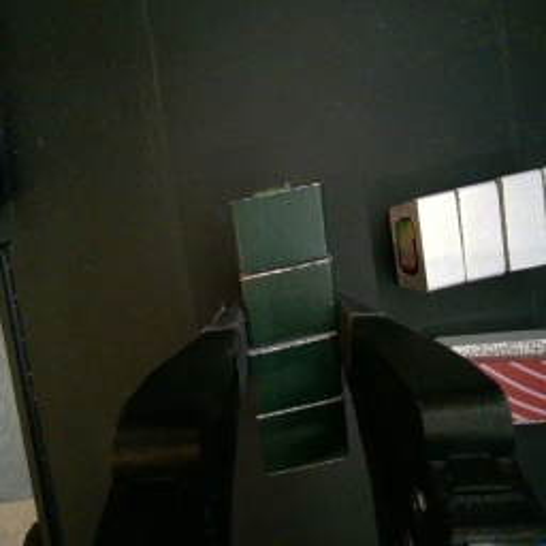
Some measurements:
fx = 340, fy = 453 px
In camera coordinates, the surface at x=218, y=242 has a depth of 205 millimetres.
The z-distance from the camera to the surface at x=184, y=84 is 204 millimetres.
Seen from the camera, the surface at x=124, y=259 lies at a depth of 205 millimetres.
In camera coordinates, the surface at x=45, y=222 has a depth of 204 millimetres.
The distance of the surface at x=365, y=227 from the surface at x=218, y=242 is about 90 millimetres.
The camera is separated from the surface at x=365, y=227 by 205 millimetres.
From the viewpoint of this photo, the surface at x=114, y=201 is 205 millimetres away.
The distance between the camera and the surface at x=510, y=252 comes out to 173 millimetres.
